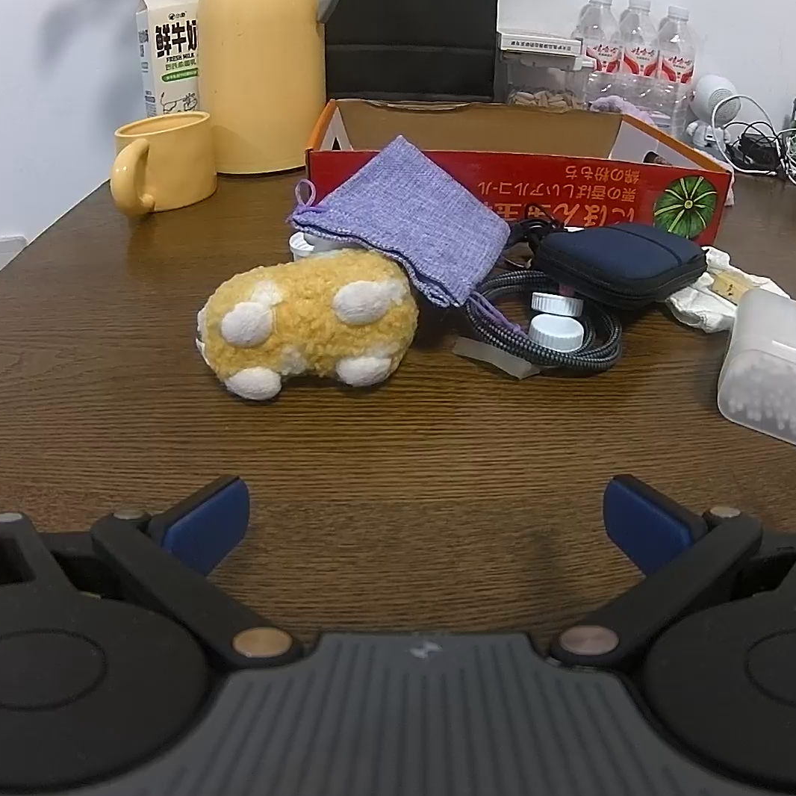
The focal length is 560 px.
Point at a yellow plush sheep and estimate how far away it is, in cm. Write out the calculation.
Location: (337, 313)
Endpoints: (196, 339), (417, 309)
Apparent span = √((417 − 196)² + (339 − 309)²) = 223 px
Physical span ≈ 10.1 cm
Distance = focal length × physical span ÷ apparent span = 560 × 10.1 ÷ 223 = 25.4 cm
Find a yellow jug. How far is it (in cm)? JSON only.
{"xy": [263, 10], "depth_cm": 45.3}
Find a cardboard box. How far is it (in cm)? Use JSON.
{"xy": [578, 166], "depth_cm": 37.1}
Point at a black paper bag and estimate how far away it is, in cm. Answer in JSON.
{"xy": [412, 28], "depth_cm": 60.6}
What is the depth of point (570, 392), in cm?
26.4
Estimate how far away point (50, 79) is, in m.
0.675
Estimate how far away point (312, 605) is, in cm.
16.8
